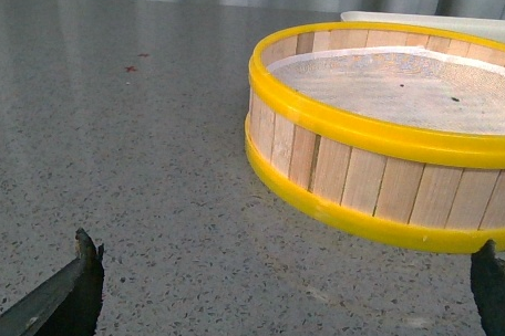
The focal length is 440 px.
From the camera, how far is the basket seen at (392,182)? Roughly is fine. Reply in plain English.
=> 8 inches, roughly.
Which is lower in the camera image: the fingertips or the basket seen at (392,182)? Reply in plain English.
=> The fingertips are lower in the camera image.
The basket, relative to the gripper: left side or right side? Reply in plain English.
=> Should be right.
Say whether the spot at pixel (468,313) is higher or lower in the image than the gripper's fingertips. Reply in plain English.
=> In the image, the spot at pixel (468,313) appears lower than the gripper's fingertips.
